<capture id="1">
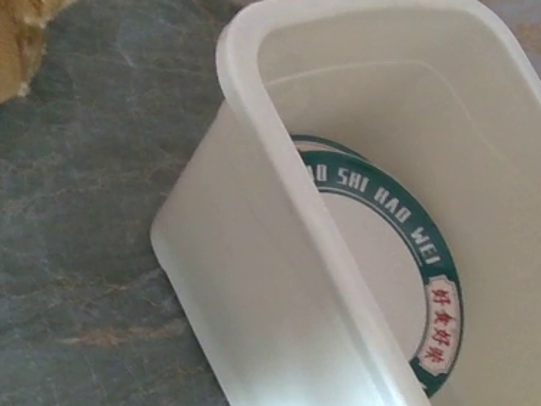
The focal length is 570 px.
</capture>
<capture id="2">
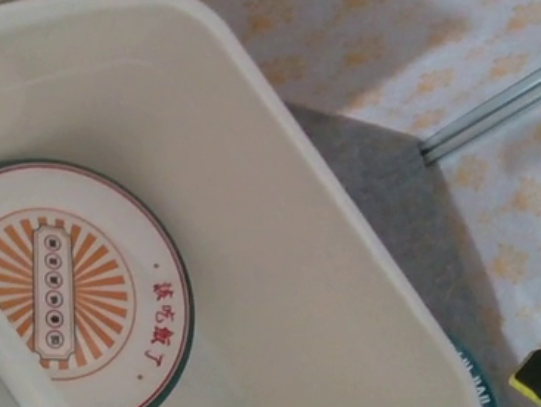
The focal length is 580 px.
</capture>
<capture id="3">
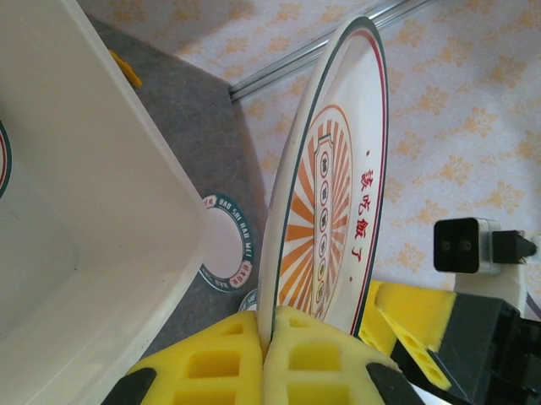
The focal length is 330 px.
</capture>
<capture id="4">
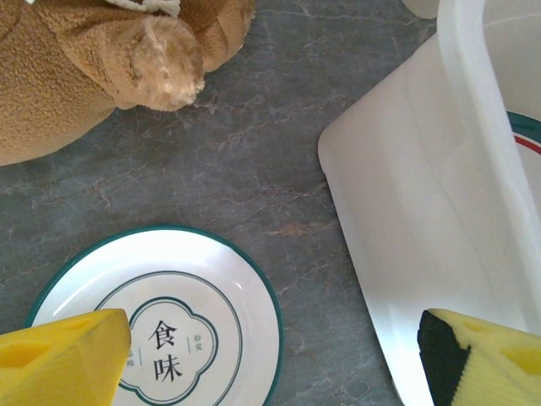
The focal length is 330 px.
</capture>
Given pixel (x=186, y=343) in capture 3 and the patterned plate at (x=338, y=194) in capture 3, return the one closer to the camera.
Pixel (x=186, y=343) in capture 3 is closest.
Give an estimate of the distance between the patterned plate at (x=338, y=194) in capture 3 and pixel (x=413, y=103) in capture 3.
About 0.582 m apart.
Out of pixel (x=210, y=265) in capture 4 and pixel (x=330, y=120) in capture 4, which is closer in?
Pixel (x=210, y=265) in capture 4, it seems.
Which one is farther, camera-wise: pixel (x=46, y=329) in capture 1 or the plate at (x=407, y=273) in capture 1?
The plate at (x=407, y=273) in capture 1 sits farther back.
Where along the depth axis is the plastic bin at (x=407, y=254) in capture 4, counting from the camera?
Maybe 0.231 m.
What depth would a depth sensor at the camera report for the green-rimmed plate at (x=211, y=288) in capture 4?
The depth is 0.259 m.
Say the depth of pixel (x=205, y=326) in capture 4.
Approximately 0.256 m.
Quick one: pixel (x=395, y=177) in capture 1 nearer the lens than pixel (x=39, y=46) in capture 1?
no
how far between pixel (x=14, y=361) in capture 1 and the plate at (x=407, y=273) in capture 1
It comes to 0.262 m.
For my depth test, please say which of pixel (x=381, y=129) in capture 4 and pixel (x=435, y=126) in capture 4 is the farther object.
That would be pixel (x=381, y=129) in capture 4.
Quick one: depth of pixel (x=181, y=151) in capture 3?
Roughly 0.593 m.
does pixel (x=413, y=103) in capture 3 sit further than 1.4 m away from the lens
no
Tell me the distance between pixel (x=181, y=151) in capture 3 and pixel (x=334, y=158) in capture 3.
It's about 0.479 m.
